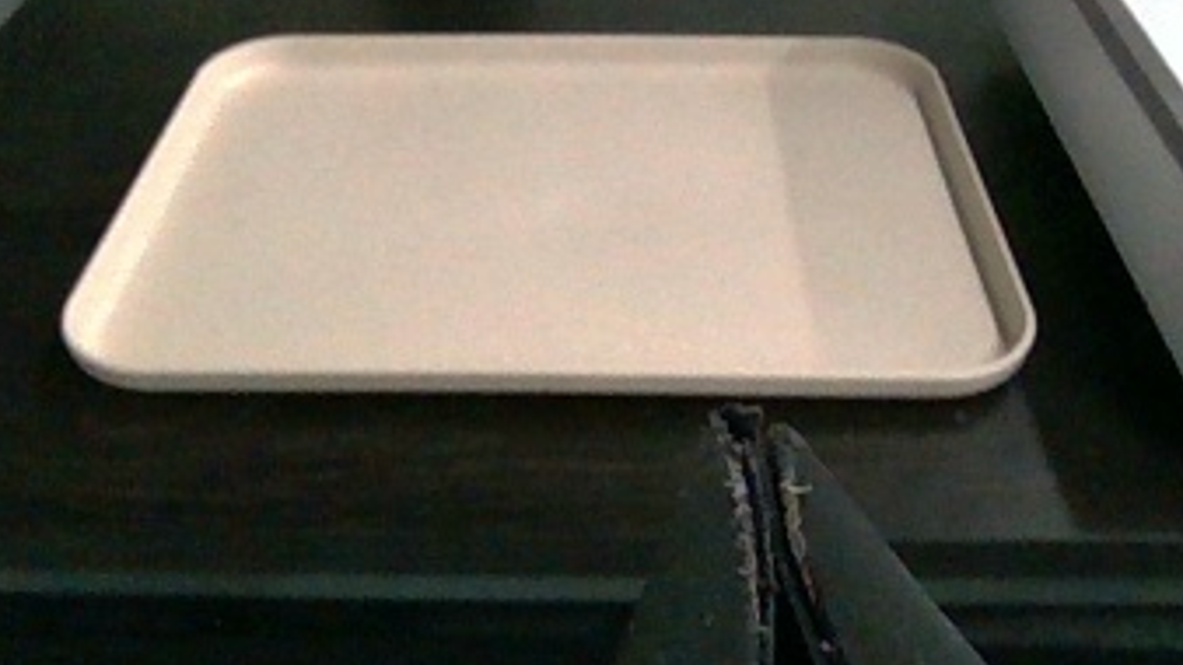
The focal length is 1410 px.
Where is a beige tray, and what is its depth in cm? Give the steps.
Pixel: (358, 211)
Endpoints: (121, 211), (992, 218)
Size in the image = √((992 − 121)² + (218 − 211)²) = 871 px
Actual size ≈ 30.7 cm
Distance = focal length × actual size / size in the image = 1410 × 30.7 / 871 = 49.7 cm
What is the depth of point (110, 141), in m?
0.567
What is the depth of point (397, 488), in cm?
40.1
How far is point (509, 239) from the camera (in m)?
0.505
